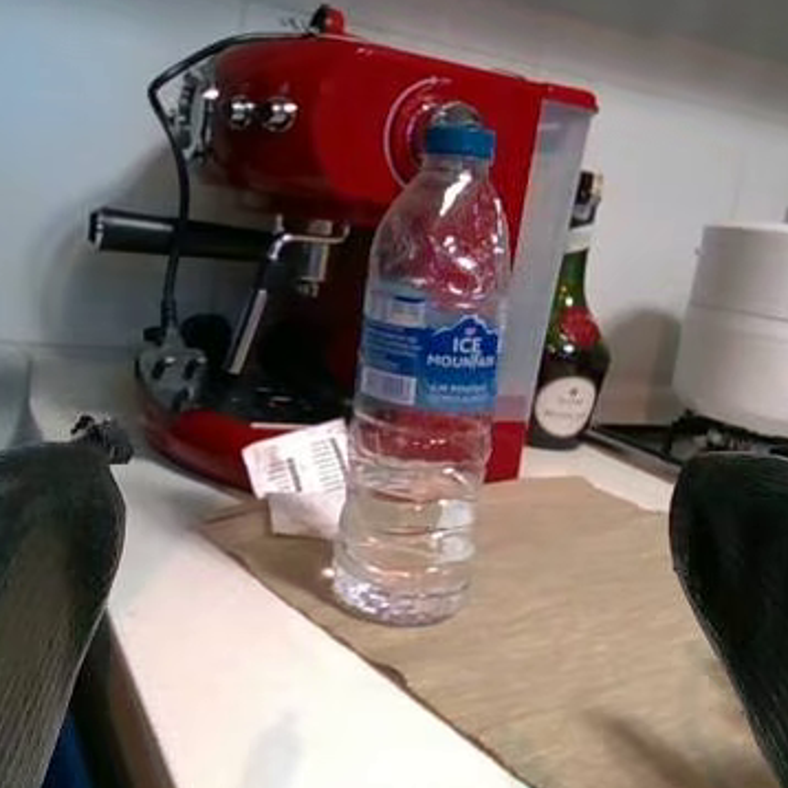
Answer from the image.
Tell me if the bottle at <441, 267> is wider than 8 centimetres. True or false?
False
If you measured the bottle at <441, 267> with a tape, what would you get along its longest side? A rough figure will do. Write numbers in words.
Twenty-two centimetres
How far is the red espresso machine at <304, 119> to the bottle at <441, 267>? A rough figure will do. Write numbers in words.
Twenty centimetres
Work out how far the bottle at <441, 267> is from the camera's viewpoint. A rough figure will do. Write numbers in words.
Thirty-six centimetres
